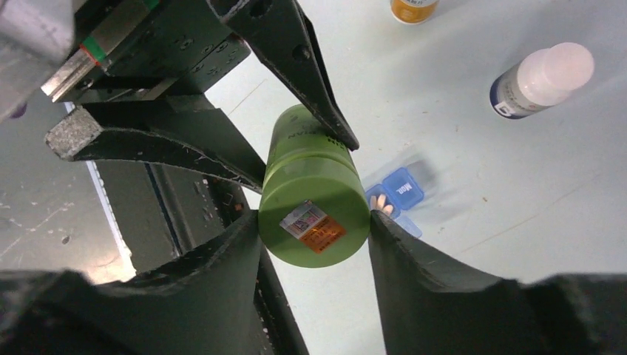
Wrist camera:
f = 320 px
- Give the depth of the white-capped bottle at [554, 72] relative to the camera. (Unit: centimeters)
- 25.2 centimeters
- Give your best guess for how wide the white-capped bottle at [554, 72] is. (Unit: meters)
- 0.047 meters
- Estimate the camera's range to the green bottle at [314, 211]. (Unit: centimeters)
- 13.4 centimeters
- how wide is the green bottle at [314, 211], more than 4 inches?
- no
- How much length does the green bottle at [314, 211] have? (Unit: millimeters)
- 65 millimeters
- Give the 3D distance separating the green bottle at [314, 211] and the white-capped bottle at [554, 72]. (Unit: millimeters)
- 245 millimeters
